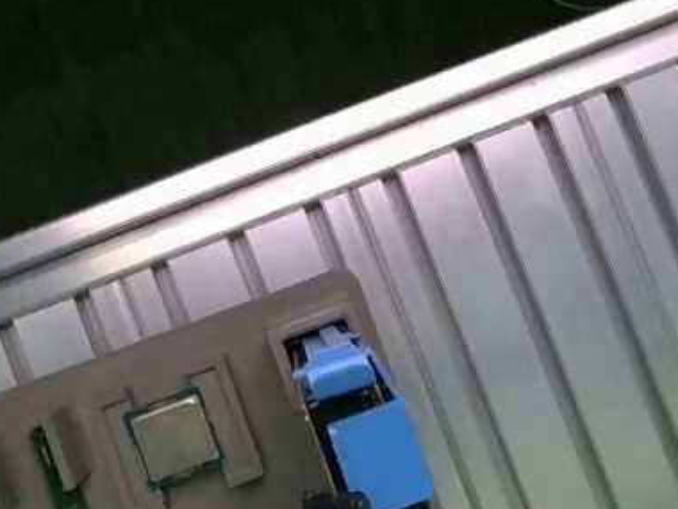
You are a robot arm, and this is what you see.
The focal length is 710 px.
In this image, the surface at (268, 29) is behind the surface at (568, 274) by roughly 31.5 in.
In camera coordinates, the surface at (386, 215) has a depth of 13.5 in.
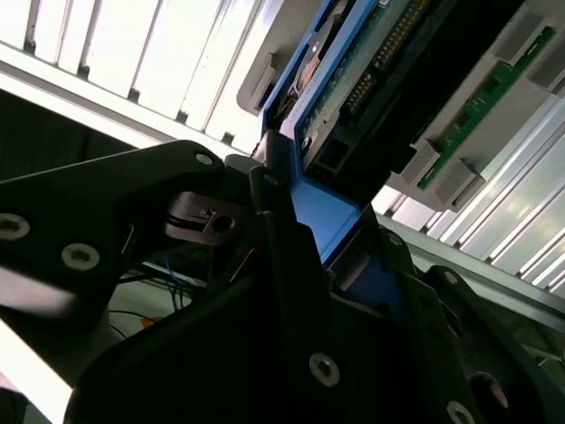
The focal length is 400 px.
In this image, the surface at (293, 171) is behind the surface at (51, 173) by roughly 1.9 in.
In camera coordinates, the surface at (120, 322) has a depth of 55.8 in.
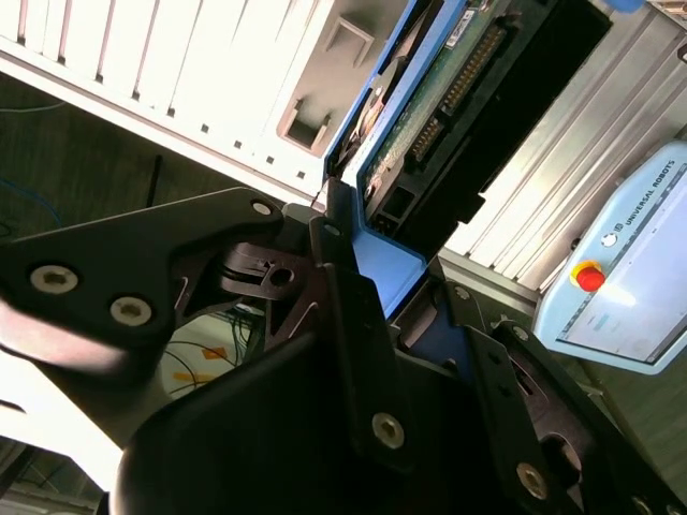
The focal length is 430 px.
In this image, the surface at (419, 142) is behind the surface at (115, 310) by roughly 2.1 in.
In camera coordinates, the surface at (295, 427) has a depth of 2.6 in.
